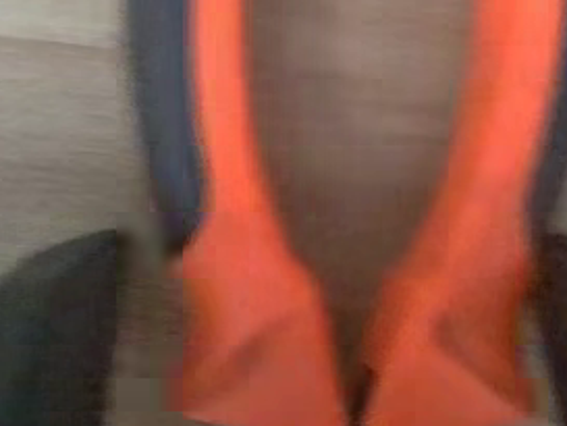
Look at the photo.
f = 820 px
The segment joining the surface at <19, 173> and the pliers located at <482, 179> has a length of 6 cm.
From the viewpoint of this photo, the pliers located at <482, 179> are 9 cm away.
The estimated depth of the surface at <19, 173> from the camera is 10 cm.
The camera's distance to the surface at <287, 19> comes out to 10 cm.
The distance of the surface at <13, 300> from the surface at <545, 169> is about 6 cm.
Looking through the camera, the surface at <545, 169> is about 9 cm away.
